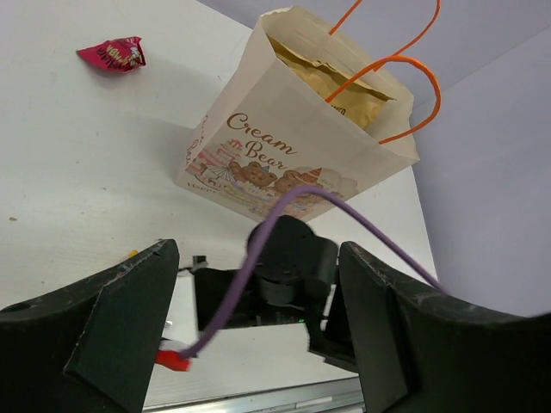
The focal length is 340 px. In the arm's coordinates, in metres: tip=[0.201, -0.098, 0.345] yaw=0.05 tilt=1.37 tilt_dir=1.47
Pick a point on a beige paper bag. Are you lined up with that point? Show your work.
Beige paper bag: at (269, 138)
Going straight down, the gripper lands at: (100, 321)
Gap right in the image: about 0.103 m
Gap up in the image: about 0.189 m
Image right, in the arm's axes = (cos(yaw), sin(yaw)) = (cos(0.05), sin(0.05)) = (0.999, 0.050)
Image up, in the arm's axes = (-sin(yaw), cos(yaw)) = (-0.050, 0.999)
Move = gap right * image right + gap up * image up = 0.103 * (0.999, 0.050) + 0.189 * (-0.050, 0.999) = (0.093, 0.194) m
Target = tip + move = (0.201, -0.098) + (0.093, 0.194) = (0.294, 0.096) m
Distance to move = sqrt(0.093^2 + 0.194^2) = 0.215 m
Lined up (within 0.02 m)? 0.215 >= 0.02, so no
